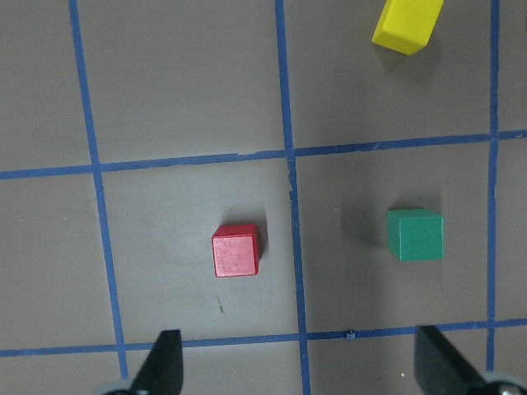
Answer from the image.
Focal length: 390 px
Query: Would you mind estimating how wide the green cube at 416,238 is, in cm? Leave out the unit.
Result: 6.1
